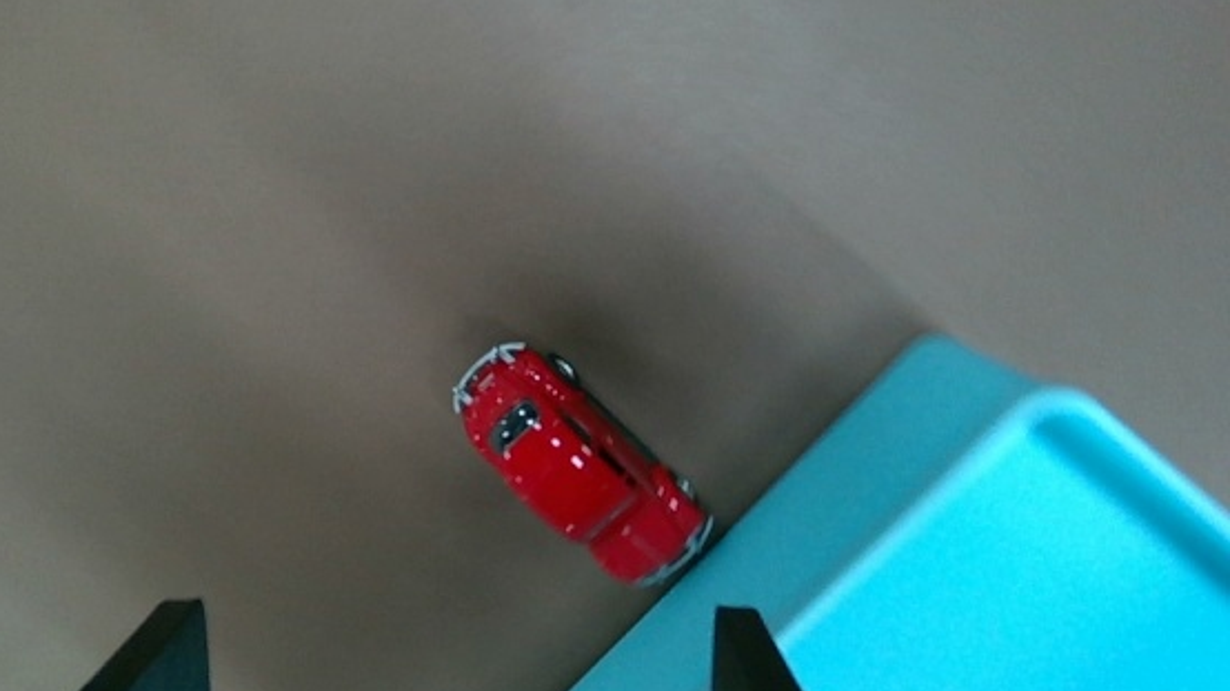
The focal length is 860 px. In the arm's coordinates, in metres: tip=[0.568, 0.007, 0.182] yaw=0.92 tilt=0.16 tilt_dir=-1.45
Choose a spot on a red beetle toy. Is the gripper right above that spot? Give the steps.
Red beetle toy: at (560, 449)
Where the gripper would land: (542, 376)
Gap right in the image ≈ 0.008 m
Gap up in the image ≈ -0.023 m
Image right, in the arm's axes = (cos(yaw), sin(yaw)) = (cos(0.92), sin(0.92)) = (0.606, 0.796)
Image up, in the arm's axes = (-sin(yaw), cos(yaw)) = (-0.796, 0.606)
Move = gap right × image right + gap up × image up = 0.008 × (0.606, 0.796) + (-0.023) × (-0.796, 0.606) = (0.023, -0.008) m
Target = tip + move = (0.568, 0.007) + (0.023, -0.008) = (0.591, -0.001) m
Length of the move = √(0.023² + (-0.008)²) = 0.024 m
Lined up (within 0.02 m)? 0.024 ≥ 0.02, so no
